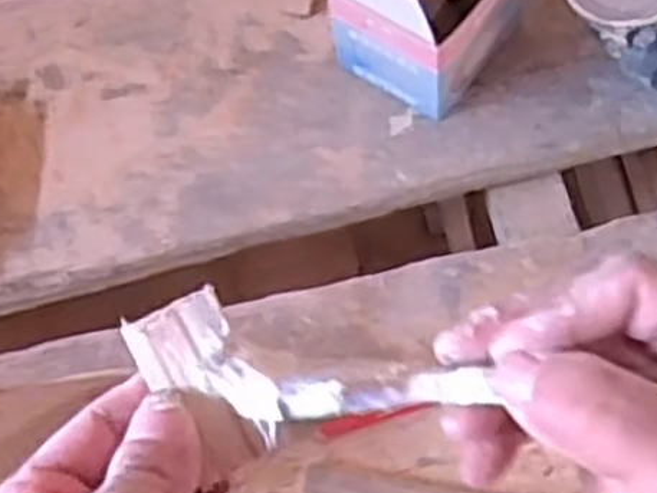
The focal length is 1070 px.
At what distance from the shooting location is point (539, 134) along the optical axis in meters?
0.87

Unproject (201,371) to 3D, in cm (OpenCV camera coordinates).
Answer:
(-3.8, 3.7, 32.6)

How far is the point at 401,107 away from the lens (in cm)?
88.4

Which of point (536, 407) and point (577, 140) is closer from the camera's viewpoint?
point (536, 407)

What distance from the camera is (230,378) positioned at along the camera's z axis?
32.6 centimetres

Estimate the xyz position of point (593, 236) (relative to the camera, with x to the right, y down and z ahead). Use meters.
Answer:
(0.207, -0.008, 0.829)

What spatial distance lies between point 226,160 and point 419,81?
174 mm

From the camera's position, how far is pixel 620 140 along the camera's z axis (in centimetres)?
86.6

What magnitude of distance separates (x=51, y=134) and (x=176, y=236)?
15.0cm

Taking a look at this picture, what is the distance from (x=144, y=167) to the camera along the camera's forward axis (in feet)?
2.92

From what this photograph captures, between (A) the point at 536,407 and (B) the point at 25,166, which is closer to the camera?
(A) the point at 536,407

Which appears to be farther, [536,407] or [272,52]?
[272,52]

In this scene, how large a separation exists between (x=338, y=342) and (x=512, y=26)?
308 mm

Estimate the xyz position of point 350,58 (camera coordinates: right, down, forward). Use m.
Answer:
(0.018, -0.159, 0.891)

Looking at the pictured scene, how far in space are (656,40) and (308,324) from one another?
0.35 meters

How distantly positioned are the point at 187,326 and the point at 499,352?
101mm

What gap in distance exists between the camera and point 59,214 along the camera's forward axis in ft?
2.87

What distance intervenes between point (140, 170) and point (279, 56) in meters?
0.16

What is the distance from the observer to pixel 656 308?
305 millimetres

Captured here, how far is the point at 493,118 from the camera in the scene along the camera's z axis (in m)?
0.88

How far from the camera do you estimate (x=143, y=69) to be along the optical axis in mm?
932
